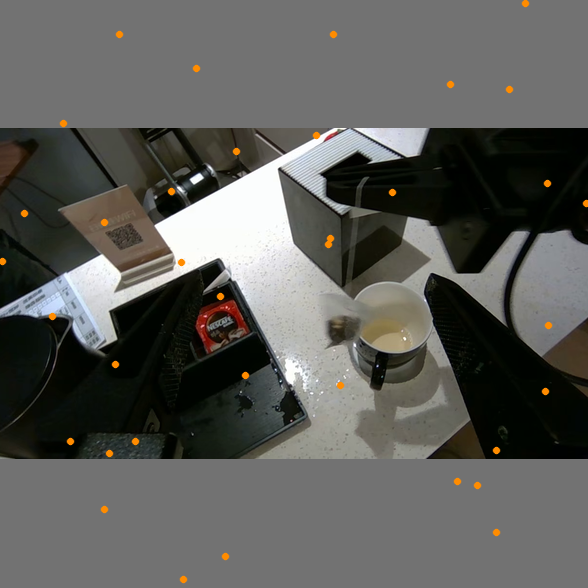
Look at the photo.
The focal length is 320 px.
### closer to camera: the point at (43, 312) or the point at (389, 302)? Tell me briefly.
The point at (389, 302), by the look of it.

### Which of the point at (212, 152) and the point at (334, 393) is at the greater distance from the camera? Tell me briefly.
I think the point at (212, 152).

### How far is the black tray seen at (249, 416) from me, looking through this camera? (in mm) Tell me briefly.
The black tray seen at (249, 416) sits about 405 mm away.

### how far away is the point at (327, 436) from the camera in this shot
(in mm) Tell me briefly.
The point at (327, 436) sits about 387 mm away.

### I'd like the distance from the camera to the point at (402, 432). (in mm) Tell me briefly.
Maybe 378 mm.

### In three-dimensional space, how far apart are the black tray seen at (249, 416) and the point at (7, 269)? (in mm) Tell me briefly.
Just about 681 mm.

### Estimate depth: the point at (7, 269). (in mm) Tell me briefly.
Roughly 685 mm from the viewpoint.

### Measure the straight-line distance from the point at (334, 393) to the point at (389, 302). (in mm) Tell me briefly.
Estimated: 138 mm.

